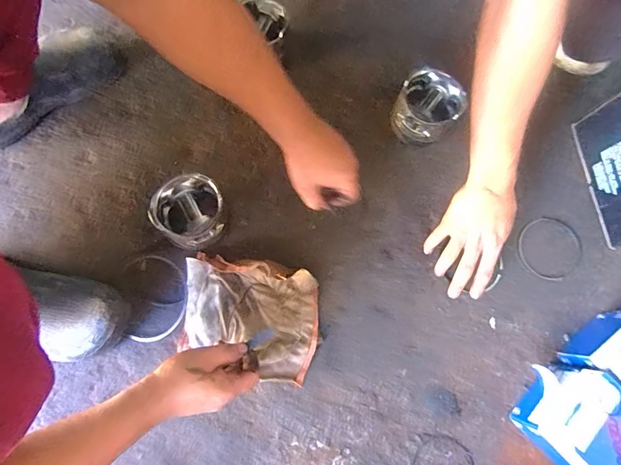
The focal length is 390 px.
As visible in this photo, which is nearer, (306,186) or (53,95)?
(306,186)

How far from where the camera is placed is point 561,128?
65.7 centimetres

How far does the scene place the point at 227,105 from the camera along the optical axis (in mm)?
645

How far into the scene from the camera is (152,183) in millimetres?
611

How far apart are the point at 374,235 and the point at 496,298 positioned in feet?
0.678

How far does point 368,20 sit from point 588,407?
26.65 inches

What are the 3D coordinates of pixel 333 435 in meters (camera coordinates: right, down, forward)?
(0.032, 0.282, 0.537)

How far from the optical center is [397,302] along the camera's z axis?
58.2cm

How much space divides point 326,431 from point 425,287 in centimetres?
25.1

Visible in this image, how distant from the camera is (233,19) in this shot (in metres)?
0.343

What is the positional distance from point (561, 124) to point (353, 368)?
21.18 inches

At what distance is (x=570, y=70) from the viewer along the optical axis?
2.181 feet

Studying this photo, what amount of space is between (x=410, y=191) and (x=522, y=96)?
0.233 meters

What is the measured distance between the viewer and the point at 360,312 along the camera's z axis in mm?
575

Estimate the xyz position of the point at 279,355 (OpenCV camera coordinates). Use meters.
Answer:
(-0.043, 0.172, 0.543)

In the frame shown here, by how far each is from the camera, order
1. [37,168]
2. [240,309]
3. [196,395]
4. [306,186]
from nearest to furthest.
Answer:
[196,395] → [306,186] → [240,309] → [37,168]

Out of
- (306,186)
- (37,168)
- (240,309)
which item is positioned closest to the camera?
(306,186)

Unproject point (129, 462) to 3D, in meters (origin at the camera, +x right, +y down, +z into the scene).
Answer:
(-0.242, 0.309, 0.519)

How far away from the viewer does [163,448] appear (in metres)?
0.525

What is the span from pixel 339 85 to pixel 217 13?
1.147 feet

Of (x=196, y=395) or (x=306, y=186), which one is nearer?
(x=196, y=395)

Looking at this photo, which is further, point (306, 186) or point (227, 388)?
point (306, 186)

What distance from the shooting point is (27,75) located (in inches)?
21.27
